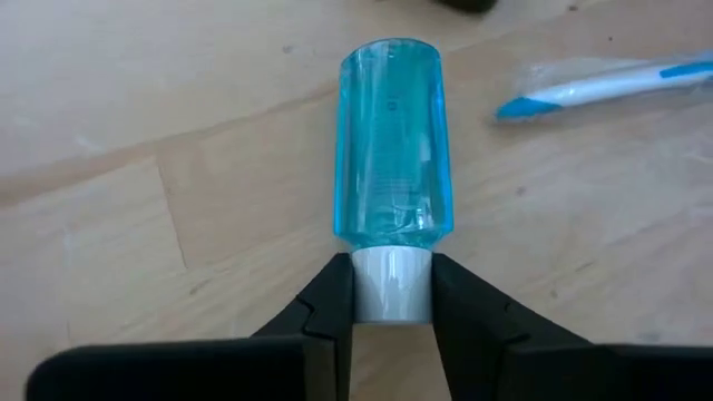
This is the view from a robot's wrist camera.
Can you tell how far the white cap is from the camera in mm?

95 mm.

How wide should I open the fingers to get around the small blue bottle in mm?

34 mm.

Between the toothbrush and the small blue bottle, which is at greater depth?

The toothbrush.

